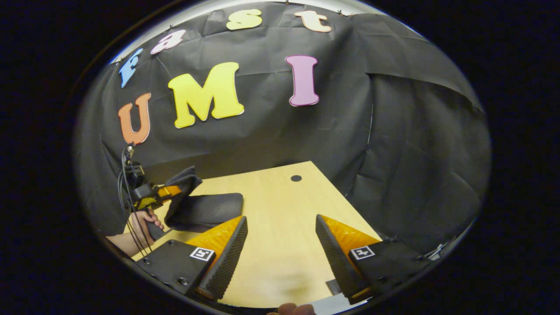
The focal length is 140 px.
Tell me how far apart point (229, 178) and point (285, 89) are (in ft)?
1.979

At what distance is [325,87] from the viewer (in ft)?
1.997

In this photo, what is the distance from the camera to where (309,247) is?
1.143 feet

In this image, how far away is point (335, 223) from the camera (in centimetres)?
11.9

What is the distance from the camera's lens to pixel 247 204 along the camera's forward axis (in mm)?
560

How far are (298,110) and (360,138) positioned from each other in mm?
439

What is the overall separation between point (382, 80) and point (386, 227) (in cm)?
109.4

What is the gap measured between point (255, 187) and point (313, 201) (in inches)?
11.28

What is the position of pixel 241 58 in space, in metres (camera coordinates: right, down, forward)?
(-0.184, -0.540, 0.475)

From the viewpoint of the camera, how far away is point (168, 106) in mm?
498

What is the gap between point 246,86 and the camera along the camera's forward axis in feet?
1.811

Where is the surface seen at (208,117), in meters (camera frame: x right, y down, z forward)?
(-0.347, -0.234, 0.587)

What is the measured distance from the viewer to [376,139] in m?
0.714

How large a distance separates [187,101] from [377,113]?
3.426ft

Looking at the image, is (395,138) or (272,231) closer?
(272,231)

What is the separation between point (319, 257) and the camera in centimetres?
30.8

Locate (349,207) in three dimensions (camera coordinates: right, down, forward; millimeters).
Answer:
(265, 204, 476)

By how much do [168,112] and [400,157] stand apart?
128.9cm

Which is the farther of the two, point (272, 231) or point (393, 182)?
point (393, 182)

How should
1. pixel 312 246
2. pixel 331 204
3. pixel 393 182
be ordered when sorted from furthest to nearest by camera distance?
1. pixel 393 182
2. pixel 331 204
3. pixel 312 246

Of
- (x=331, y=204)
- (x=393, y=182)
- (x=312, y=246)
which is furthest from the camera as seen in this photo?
(x=393, y=182)

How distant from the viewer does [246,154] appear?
73.1cm
